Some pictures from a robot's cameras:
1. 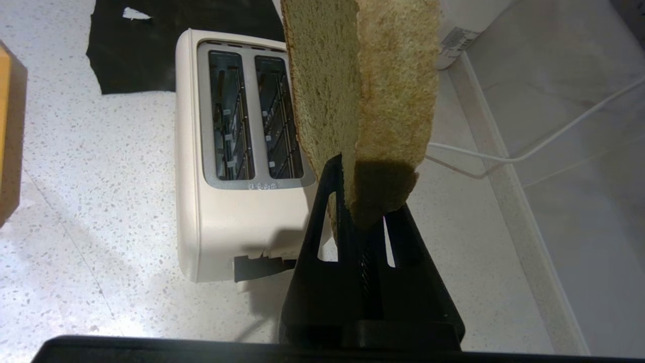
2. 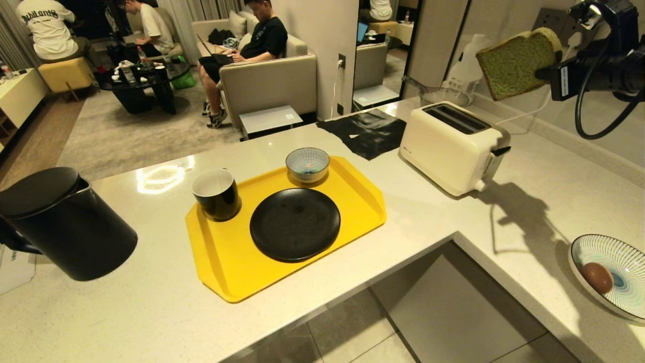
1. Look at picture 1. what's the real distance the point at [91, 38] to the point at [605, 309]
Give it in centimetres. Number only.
79.2
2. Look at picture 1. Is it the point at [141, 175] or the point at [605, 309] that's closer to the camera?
point at [141, 175]
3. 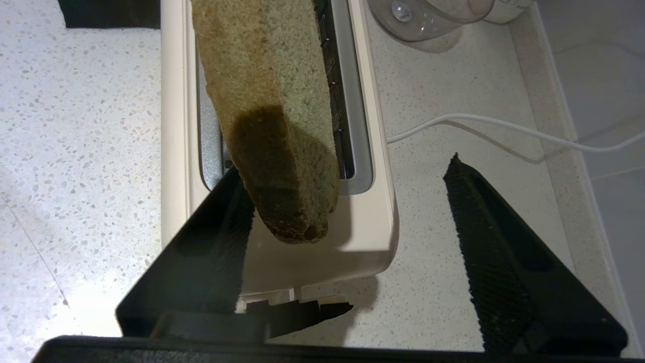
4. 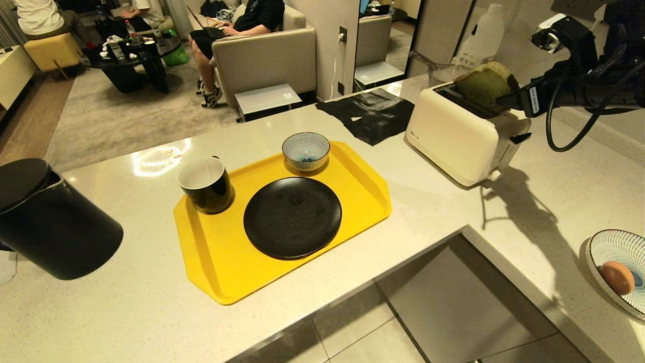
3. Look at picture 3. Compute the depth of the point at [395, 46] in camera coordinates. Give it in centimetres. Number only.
44.5
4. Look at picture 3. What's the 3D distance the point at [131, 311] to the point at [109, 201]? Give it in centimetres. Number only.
23.8
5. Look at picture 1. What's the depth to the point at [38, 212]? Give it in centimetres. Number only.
32.3
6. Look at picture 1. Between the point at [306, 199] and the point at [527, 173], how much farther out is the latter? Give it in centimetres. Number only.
30.6
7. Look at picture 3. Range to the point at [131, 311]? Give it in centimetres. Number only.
6.4
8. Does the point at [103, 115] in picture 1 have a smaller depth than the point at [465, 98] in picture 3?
Yes.
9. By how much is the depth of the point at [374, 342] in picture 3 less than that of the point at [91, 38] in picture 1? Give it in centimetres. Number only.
10.4
